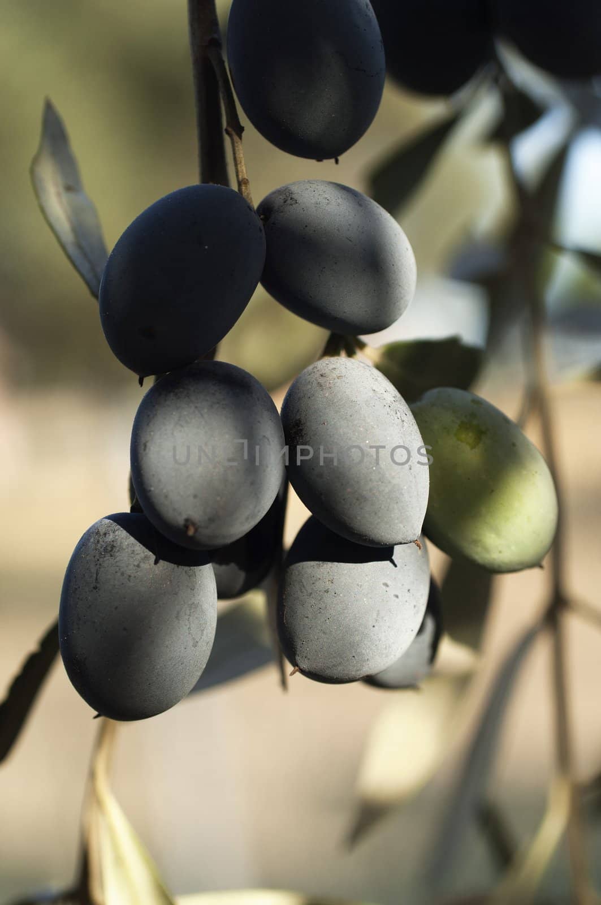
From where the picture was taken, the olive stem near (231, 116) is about 4.9 inches away.
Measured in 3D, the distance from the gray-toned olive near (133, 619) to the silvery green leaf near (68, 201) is 2.2 inches.
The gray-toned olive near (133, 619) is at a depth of 4.6 inches.
